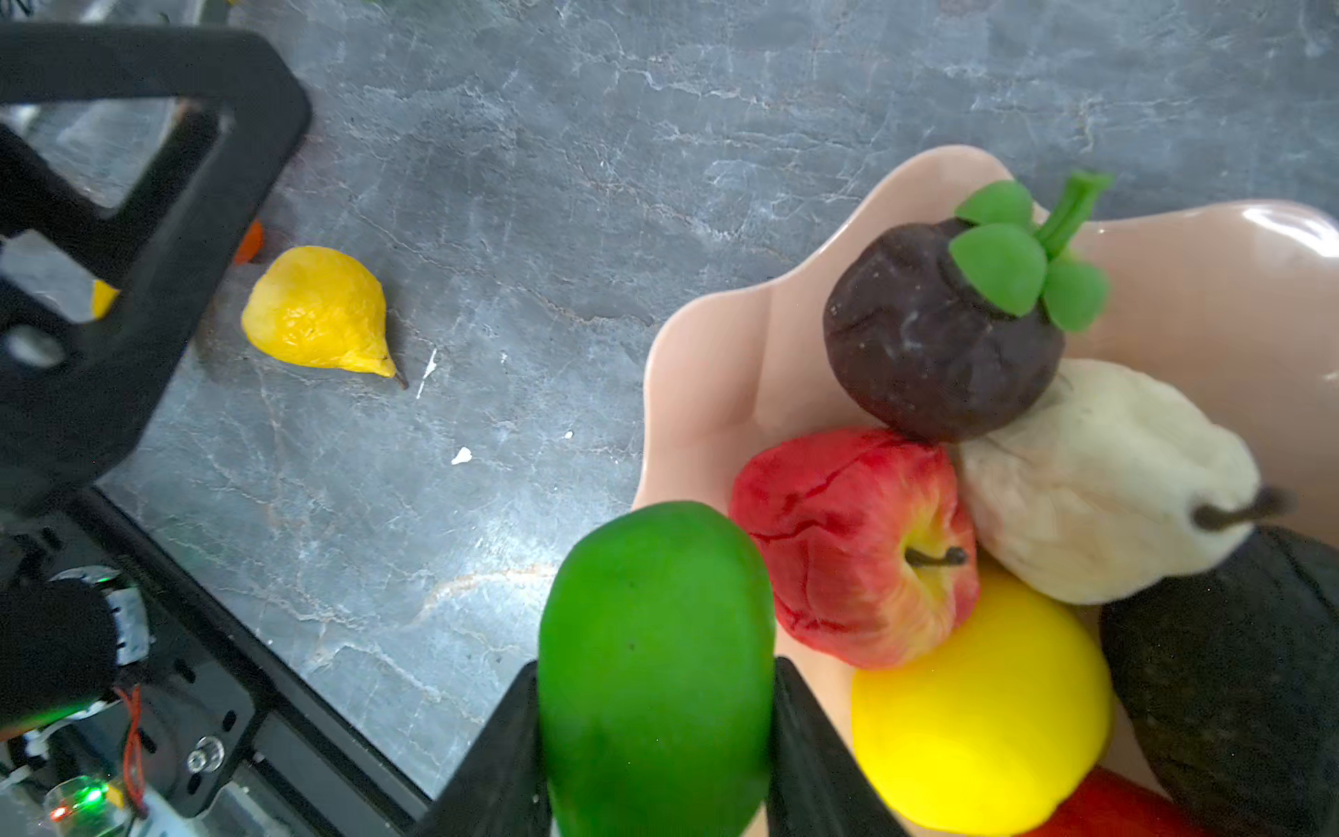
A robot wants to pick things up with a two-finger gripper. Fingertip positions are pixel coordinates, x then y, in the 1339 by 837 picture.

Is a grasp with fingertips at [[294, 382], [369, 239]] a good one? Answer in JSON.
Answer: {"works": true}

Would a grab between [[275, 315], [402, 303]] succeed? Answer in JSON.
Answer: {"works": true}

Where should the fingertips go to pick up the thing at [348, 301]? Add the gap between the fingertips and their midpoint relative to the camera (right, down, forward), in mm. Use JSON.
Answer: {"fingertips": [[315, 393], [363, 239]], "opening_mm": 74, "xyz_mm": [-154, -46, 229]}

